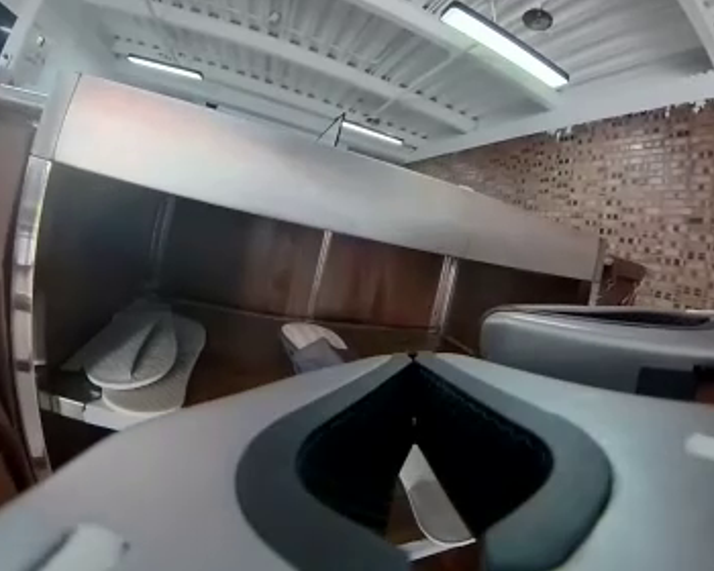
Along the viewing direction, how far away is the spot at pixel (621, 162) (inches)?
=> 71.0 inches
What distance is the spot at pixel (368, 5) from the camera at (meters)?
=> 1.723 meters
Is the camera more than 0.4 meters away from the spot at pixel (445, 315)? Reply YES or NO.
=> YES
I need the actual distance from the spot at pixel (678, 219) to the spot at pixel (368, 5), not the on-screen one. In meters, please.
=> 2.862 meters
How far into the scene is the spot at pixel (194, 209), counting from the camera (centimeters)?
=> 62.0 centimeters
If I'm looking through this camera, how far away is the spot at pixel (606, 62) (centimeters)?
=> 163.5 centimeters
